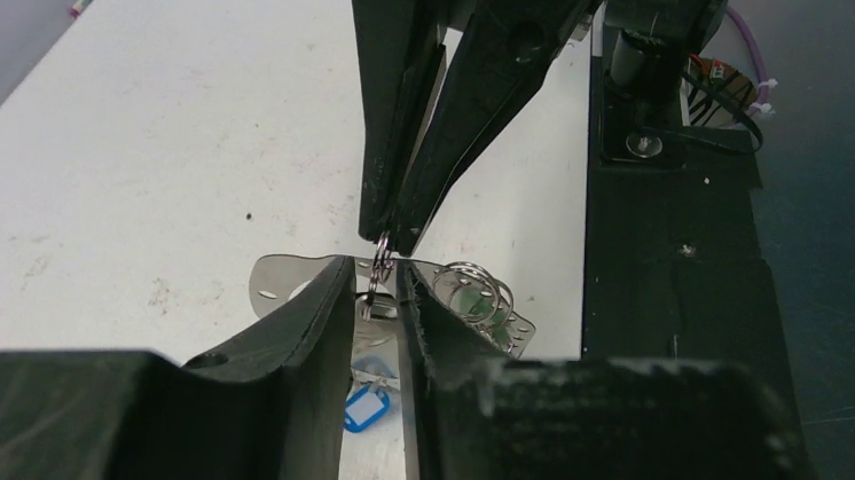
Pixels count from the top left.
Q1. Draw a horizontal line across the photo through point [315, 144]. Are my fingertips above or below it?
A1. below

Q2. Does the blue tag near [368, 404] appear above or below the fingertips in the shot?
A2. below

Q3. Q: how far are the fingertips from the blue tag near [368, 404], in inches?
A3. about 9.5 inches

